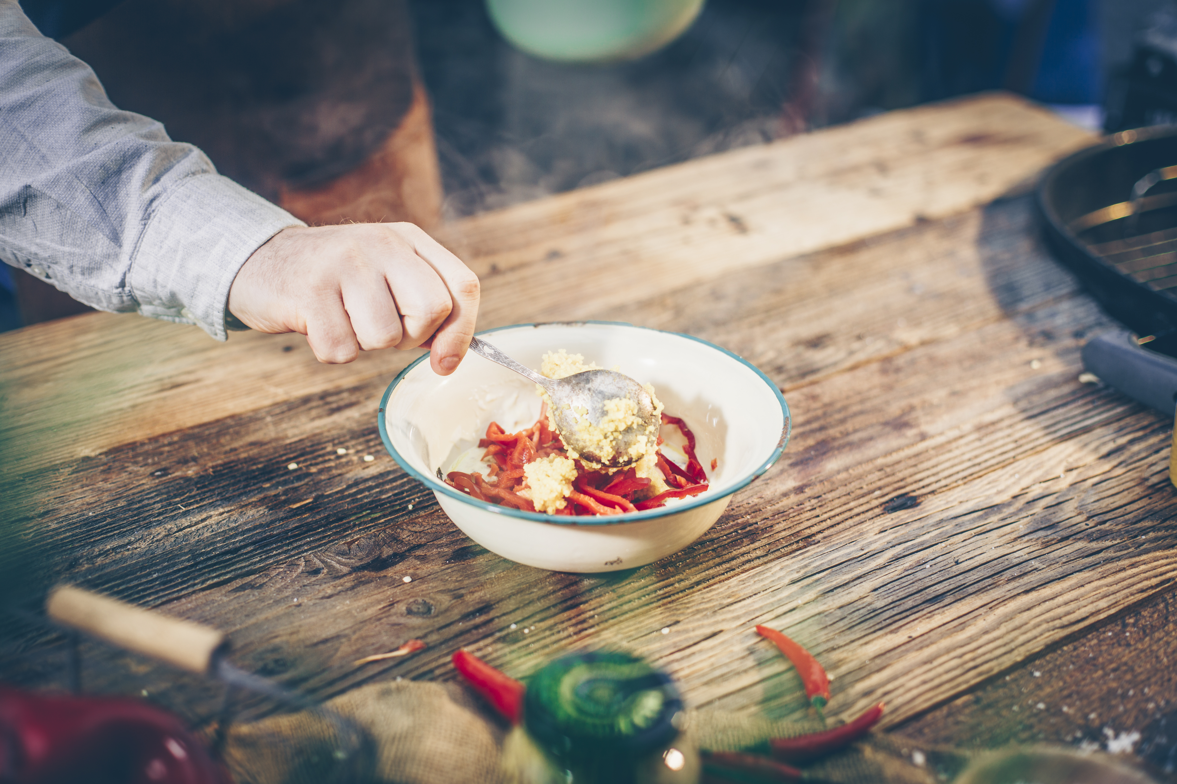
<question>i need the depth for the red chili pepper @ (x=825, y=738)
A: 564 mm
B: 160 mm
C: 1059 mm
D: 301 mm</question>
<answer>D</answer>
